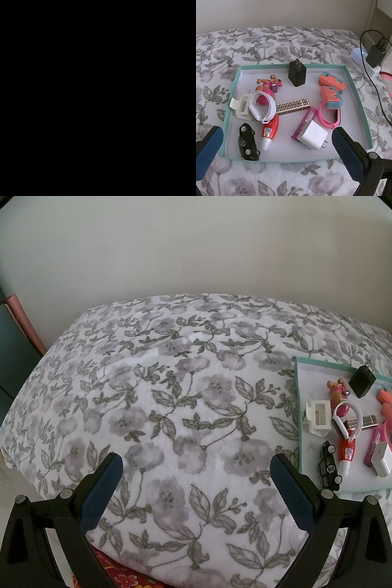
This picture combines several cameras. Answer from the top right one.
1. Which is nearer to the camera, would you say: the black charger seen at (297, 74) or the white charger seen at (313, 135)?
white charger
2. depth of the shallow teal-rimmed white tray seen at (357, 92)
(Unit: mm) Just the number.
267
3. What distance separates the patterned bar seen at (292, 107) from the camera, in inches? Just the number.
10.5
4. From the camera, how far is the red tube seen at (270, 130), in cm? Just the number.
23.6
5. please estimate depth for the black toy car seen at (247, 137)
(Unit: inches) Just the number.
8.6
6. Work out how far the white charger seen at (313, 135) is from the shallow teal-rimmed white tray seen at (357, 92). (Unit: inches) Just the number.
6.1
